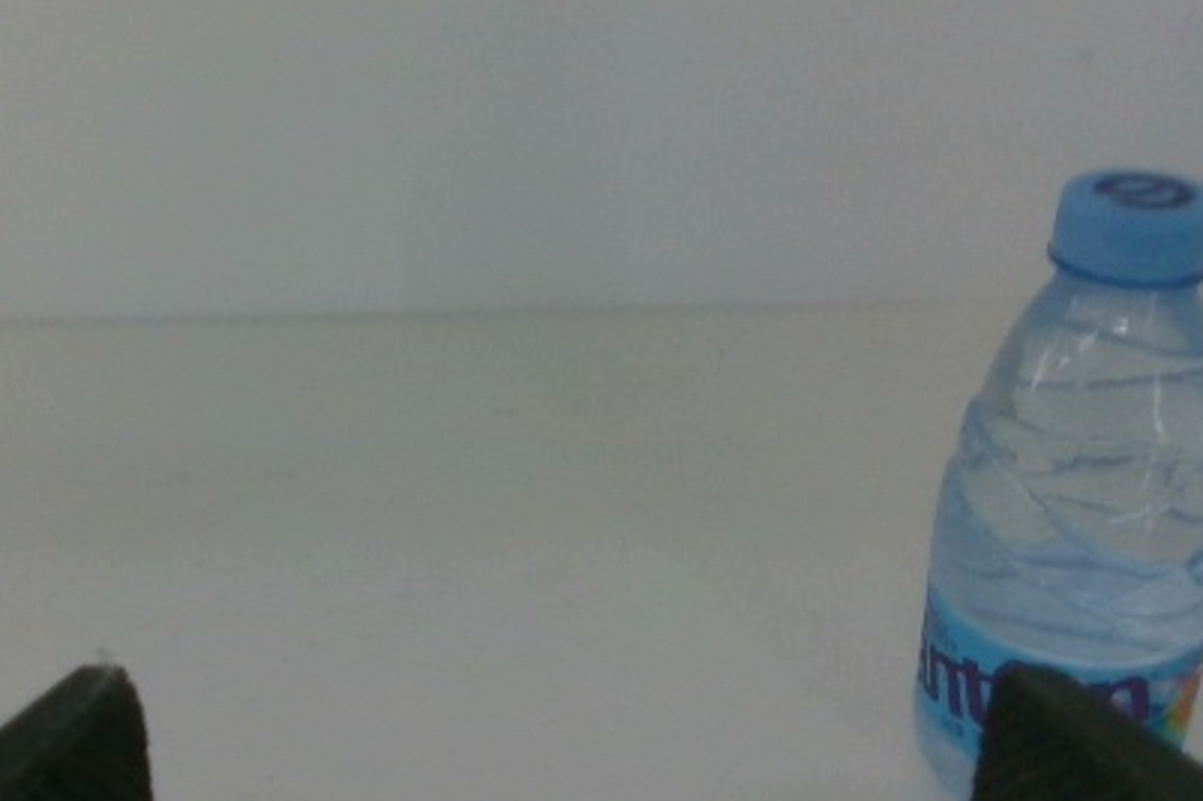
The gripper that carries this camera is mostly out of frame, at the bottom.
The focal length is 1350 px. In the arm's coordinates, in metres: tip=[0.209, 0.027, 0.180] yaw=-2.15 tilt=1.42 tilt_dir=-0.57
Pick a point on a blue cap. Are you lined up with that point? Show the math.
Blue cap: pixel (1138, 223)
Spot straight below the gripper: below the image
Gap right in the image ≈ 0.120 m
Gap up in the image ≈ 0.166 m
Image right, in the arm's axes = (cos(yaw), sin(yaw)) = (cos(-2.15), sin(-2.15)) = (-0.547, -0.837)
Image up, in the arm's axes = (-sin(yaw), cos(yaw)) = (0.837, -0.547)
Move = gap right * image right + gap up * image up = 0.120 * (-0.547, -0.837) + 0.166 * (0.837, -0.547) = (0.073, -0.191) m
New position = tip + move = (0.209, 0.027) + (0.073, -0.191) = (0.282, -0.164) m
Length of the move = sqrt(0.073^2 + (-0.191)^2) = 0.204 m
Lined up (within 0.02 m)? 0.204 >= 0.02, so no
